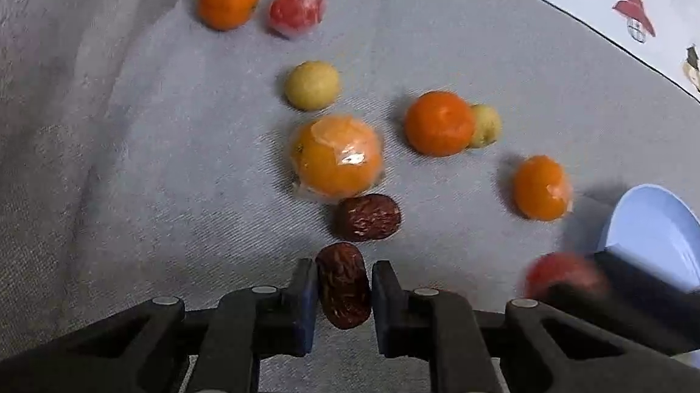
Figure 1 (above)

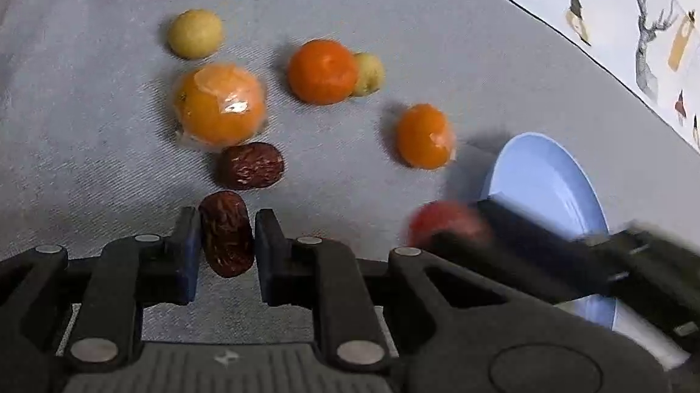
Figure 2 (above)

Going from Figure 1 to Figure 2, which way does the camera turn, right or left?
Right
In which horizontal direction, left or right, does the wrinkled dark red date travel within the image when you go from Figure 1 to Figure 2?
Left
